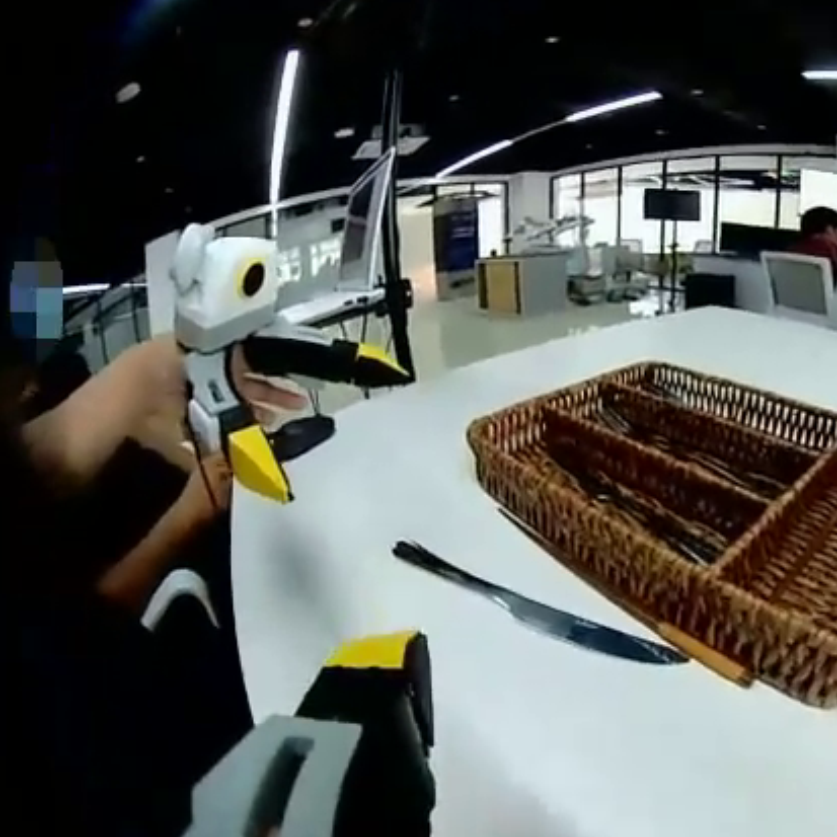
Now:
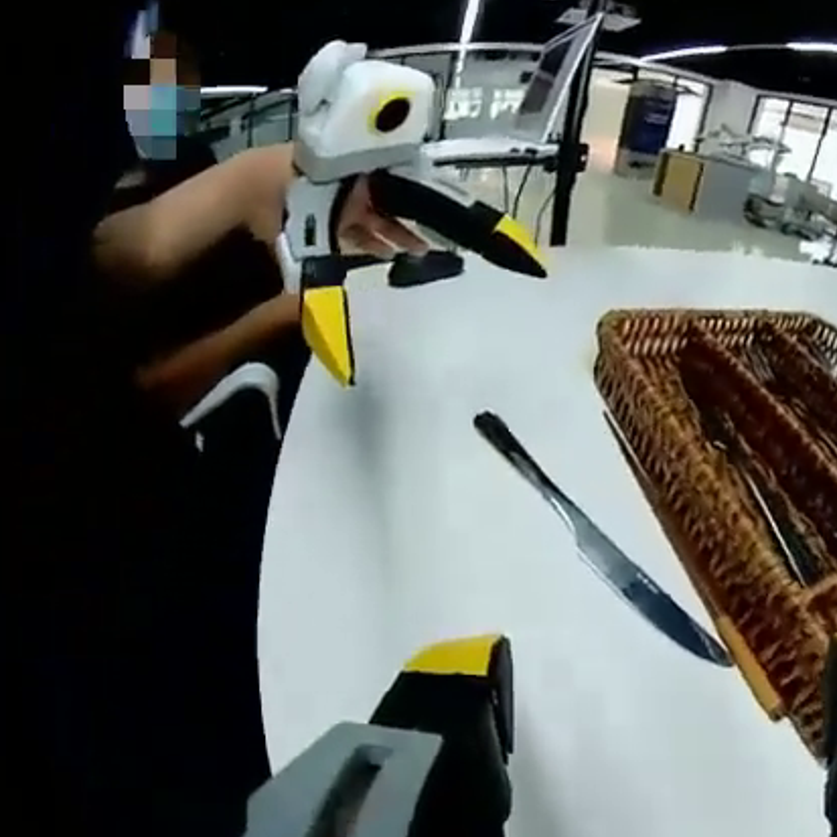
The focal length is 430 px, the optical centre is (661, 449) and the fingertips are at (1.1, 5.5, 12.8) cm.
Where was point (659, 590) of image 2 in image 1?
[598, 626]
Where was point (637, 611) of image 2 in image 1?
[585, 648]
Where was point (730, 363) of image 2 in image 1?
[587, 427]
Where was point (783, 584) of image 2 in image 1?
[689, 569]
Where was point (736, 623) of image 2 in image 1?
[675, 624]
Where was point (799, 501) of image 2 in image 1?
[686, 512]
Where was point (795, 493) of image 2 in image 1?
[680, 508]
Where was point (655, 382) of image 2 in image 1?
[530, 464]
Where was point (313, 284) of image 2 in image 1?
[233, 429]
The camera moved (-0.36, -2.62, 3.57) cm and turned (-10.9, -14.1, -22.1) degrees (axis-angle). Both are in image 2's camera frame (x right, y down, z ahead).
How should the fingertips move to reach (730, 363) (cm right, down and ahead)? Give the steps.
Same point in image 1: (587, 427)
Lens distortion: small
With the camera's turn undone = (587, 427) rotated by (10.9, 14.1, 22.1) degrees = (721, 339)
Parallax in y = 339 − 363 = -24 px
Pixels from centre = 339 − 449 = -110 px
Depth = (focal length × move down − pixels from centre × move ahead) ÷ parallax = (430 × (-2.62) − (-110) × 3.57) ÷ (-24) = (-1126.6 − (-392.7)) ÷ (-24) = -733.9 ÷ (-24) = 30.6 cm
Right of the camera ≈ 5.0 cm
Down from the camera ≈ -6.3 cm
Offset = (right, down, depth) − fingertips = (5.0, -6.3, 30.6) − (1.1, 5.5, 12.8) = (3.9, -11.8, 17.8) cm
Would the fingertips close on that exact spot? no
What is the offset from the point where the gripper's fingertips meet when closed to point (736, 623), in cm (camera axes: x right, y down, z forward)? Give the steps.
Same point in image 1: (675, 624)
Lens distortion: small
With the camera's turn undone = (675, 624) rotated by (10.9, 14.1, 22.1) degrees = (727, 551)
Parallax in y = 551 − 623 = -72 px
Pixels from centre = 551 − 449 = 102 px
Depth = (focal length × move down − pixels from centre × move ahead) ÷ parallax = (430 × (-2.62) − 102 × 3.57) ÷ (-72) = (-1126.6 − 364.14) ÷ (-72) = -1490.74 ÷ (-72) = 20.7 cm
Right of the camera ≈ 3.9 cm
Down from the camera ≈ 9.0 cm
Offset = (right, down, depth) − fingertips = (3.9, 9.0, 20.7) − (1.1, 5.5, 12.8) = (2.8, 3.5, 7.9) cm
Would the fingertips close on that exact spot? no
